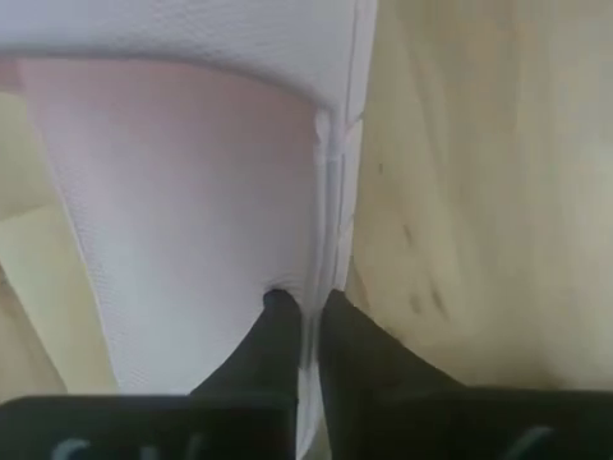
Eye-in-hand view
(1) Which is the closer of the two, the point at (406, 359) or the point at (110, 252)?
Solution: The point at (406, 359)
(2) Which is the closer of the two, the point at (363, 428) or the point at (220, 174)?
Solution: The point at (363, 428)
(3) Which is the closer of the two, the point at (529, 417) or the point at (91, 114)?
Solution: The point at (529, 417)
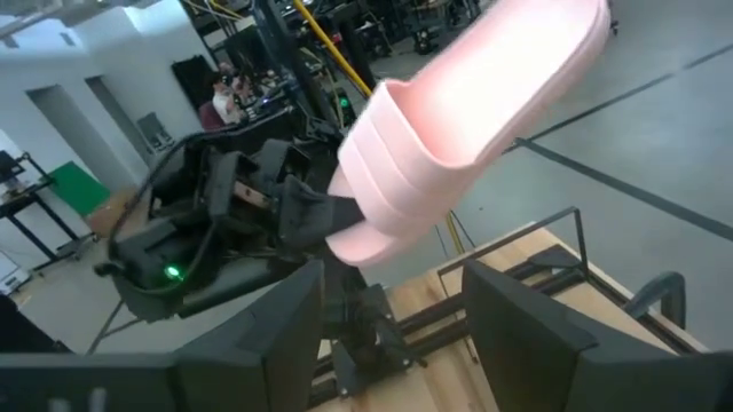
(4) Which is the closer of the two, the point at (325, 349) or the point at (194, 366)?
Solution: The point at (194, 366)
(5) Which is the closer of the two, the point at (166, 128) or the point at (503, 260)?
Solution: The point at (503, 260)
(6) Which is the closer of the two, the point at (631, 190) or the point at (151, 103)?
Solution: The point at (631, 190)
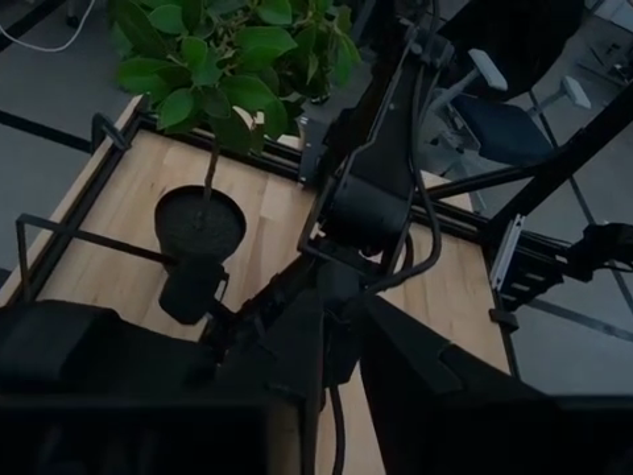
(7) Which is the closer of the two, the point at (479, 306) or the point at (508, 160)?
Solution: The point at (479, 306)
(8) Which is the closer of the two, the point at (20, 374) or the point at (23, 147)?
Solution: The point at (20, 374)
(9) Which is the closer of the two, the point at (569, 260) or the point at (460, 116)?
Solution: The point at (569, 260)
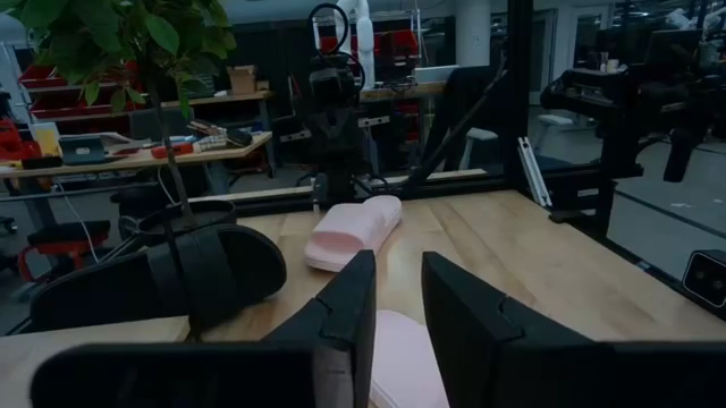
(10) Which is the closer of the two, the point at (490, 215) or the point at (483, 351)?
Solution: The point at (483, 351)
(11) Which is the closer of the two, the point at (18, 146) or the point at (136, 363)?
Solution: The point at (136, 363)
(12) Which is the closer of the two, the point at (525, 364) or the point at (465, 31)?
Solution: The point at (525, 364)
